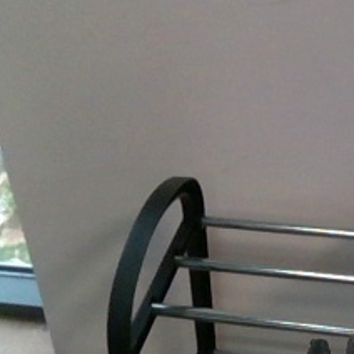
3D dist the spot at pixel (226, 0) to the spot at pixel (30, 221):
301 mm
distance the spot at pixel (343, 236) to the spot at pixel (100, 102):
239 mm
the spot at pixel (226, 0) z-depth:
524 mm
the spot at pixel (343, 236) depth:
558 mm
